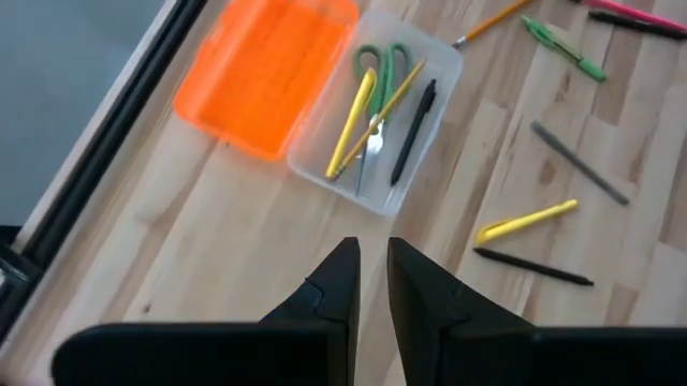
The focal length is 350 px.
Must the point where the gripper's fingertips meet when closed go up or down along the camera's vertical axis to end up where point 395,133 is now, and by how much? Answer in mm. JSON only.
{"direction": "up", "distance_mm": 94}

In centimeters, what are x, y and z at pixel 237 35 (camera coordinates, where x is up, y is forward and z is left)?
(19.2, 41.3, 12.9)

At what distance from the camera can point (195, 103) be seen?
1.268ft

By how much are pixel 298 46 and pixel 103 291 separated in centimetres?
35.0

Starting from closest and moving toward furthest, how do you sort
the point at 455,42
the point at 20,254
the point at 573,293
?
the point at 20,254, the point at 573,293, the point at 455,42

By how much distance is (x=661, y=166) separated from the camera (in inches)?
17.38

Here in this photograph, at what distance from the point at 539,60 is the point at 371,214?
31.0 centimetres

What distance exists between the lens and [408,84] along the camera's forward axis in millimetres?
415

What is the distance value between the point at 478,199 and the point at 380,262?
0.457 ft

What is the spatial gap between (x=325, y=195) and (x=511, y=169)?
22.9cm

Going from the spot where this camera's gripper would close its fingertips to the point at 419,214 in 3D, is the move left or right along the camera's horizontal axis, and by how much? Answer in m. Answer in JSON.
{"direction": "right", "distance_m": 0.075}

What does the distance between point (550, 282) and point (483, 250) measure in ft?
0.288

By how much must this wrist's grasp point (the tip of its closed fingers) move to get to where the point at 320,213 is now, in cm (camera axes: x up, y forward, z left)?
(-0.1, 28.4, 3.9)

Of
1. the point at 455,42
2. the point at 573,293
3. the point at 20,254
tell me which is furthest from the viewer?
the point at 455,42

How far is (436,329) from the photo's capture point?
0.213 ft

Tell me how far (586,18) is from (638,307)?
0.384 meters

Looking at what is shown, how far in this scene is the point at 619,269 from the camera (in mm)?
410

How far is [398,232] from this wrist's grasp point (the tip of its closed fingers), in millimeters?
292

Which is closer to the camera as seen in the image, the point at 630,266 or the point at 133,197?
the point at 133,197

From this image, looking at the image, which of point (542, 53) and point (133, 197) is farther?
point (542, 53)

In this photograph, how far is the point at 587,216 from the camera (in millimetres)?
420

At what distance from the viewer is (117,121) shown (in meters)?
0.379

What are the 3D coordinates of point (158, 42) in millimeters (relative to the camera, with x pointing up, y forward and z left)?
(178, 398, 217)

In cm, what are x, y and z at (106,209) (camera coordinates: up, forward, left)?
(-1.5, 37.3, 25.9)

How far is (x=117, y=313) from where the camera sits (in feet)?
1.161

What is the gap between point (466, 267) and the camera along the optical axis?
39.5cm

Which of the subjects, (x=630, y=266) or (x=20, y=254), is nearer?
(x=20, y=254)
